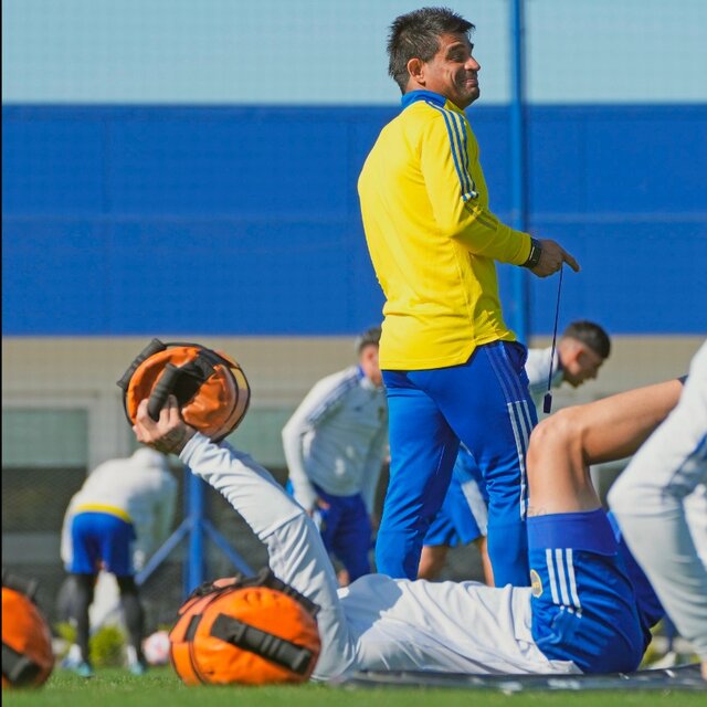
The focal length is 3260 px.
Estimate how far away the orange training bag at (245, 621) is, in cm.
718.4
